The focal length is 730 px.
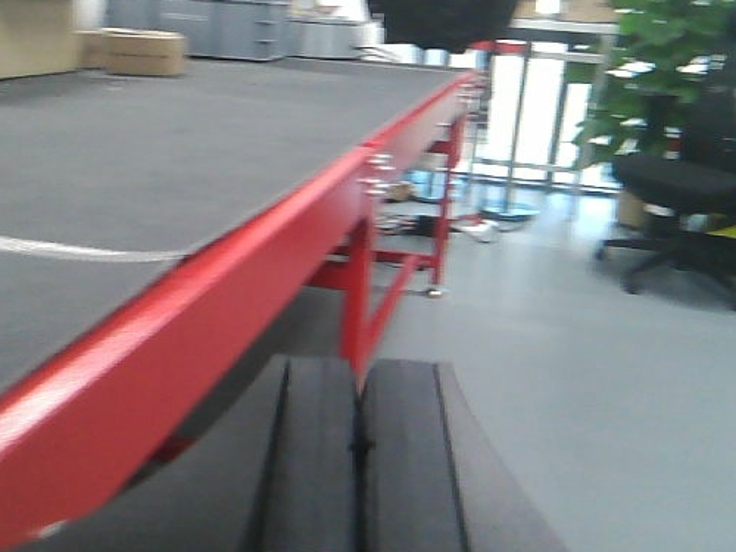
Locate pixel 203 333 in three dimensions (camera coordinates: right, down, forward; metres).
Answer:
(-0.119, 0.041, 0.523)

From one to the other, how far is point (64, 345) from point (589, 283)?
2.736 m

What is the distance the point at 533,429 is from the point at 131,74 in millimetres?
1402

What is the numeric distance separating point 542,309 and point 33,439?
2424 mm

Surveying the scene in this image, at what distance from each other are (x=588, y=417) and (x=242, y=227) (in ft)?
4.884

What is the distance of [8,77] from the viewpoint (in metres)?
1.672

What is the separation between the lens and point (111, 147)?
3.362 ft

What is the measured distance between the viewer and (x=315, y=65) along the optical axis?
2564mm

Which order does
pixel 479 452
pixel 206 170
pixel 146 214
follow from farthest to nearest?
1. pixel 206 170
2. pixel 146 214
3. pixel 479 452

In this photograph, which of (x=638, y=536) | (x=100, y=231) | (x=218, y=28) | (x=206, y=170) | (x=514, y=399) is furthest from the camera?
(x=218, y=28)

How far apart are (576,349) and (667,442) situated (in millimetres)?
518

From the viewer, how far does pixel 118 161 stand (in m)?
0.952

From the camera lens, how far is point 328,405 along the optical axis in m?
0.106

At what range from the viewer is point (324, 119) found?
1413mm

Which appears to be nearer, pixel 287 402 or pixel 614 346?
pixel 287 402

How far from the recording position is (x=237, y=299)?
57.5 centimetres

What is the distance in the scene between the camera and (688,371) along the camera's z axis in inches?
88.66

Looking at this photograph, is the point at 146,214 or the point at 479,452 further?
the point at 146,214

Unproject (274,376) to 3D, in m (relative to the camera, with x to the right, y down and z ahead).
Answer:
(-0.015, 0.016, 0.115)

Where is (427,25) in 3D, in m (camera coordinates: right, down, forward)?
(0.224, -0.939, 2.693)

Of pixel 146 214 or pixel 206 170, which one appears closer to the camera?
pixel 146 214

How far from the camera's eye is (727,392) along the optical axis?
214.5cm

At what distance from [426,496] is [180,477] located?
0.029 m
